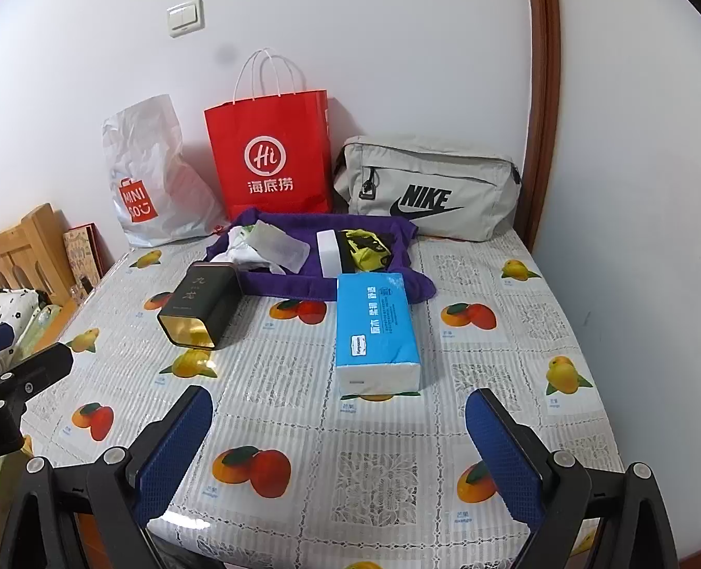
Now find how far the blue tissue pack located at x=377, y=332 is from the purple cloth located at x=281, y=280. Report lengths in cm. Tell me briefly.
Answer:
About 18.8 cm apart.
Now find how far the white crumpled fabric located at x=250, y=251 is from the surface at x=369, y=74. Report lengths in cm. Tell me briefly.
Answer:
About 46.4 cm apart.
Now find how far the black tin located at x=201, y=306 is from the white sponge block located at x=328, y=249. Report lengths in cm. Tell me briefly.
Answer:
About 20.3 cm apart.
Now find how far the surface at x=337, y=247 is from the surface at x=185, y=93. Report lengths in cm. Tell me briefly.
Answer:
About 55.6 cm apart.
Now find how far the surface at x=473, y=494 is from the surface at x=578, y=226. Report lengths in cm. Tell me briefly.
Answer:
About 58.2 cm apart.
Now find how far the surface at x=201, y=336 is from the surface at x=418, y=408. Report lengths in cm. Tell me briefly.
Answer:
About 28.5 cm apart.
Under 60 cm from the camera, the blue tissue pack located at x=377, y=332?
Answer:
Yes
